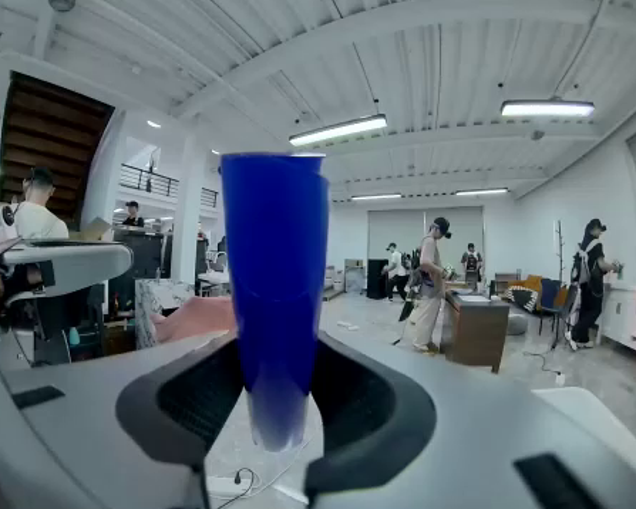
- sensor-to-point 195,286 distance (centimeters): 266
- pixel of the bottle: 275,285
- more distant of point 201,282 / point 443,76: point 201,282
